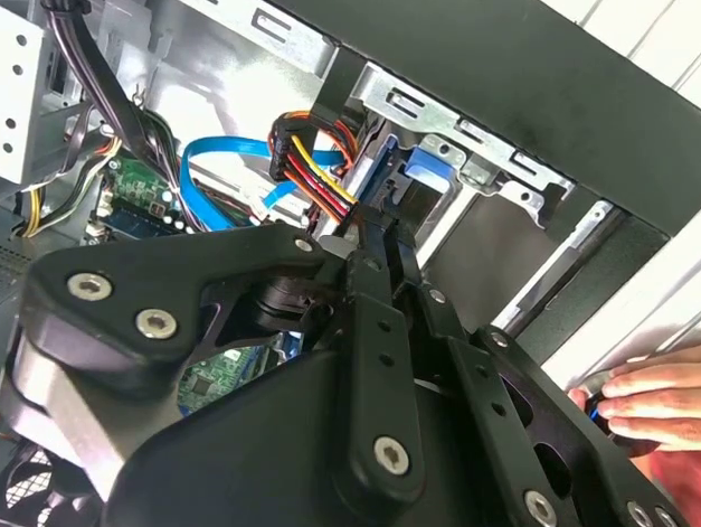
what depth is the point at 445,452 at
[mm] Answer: 82 millimetres
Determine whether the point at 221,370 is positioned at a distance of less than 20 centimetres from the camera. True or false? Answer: false
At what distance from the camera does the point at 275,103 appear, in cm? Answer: 30.9 centimetres
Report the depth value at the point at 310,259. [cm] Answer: 11.4 centimetres
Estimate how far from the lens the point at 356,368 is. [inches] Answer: 3.1 inches
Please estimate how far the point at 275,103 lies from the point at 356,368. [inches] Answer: 10.6 inches
